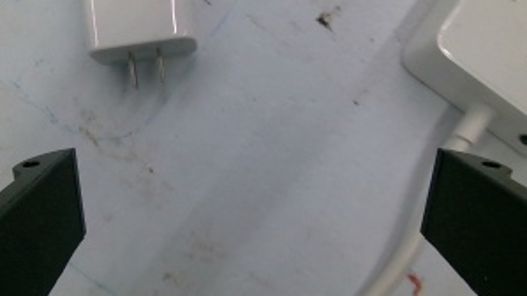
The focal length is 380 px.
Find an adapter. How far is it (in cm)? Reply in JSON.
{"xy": [134, 4], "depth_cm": 15.8}
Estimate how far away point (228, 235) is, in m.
0.18
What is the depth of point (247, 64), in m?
0.19
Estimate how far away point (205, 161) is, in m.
0.18
